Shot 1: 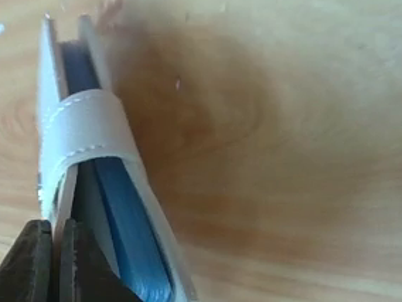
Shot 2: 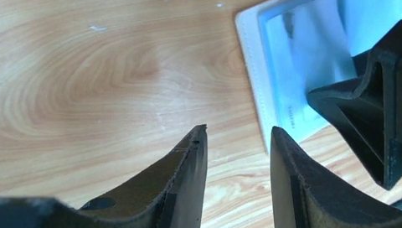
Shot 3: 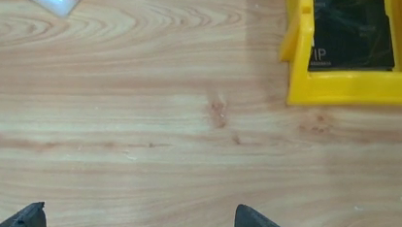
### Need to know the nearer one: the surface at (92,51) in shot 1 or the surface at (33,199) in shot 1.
The surface at (92,51) in shot 1

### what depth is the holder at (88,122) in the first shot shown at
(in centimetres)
16.3cm

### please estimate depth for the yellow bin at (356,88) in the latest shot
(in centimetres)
36.7cm

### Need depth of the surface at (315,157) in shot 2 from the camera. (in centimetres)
27.1cm

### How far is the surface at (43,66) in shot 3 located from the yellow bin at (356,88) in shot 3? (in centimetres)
28.0cm

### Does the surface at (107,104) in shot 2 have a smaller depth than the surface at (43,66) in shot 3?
Yes

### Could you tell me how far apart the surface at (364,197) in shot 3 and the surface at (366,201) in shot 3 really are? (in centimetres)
0.4cm

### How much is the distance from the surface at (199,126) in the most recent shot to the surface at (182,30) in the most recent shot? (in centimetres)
9.9cm

